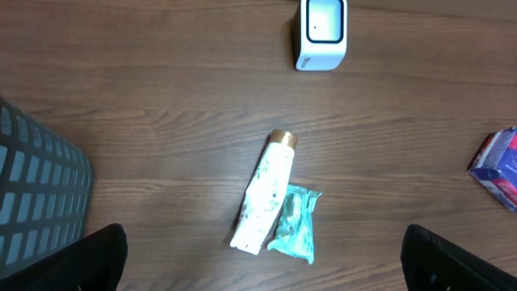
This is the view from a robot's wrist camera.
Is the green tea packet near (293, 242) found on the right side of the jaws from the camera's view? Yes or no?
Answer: yes
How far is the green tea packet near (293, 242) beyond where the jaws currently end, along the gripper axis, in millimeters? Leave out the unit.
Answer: 243
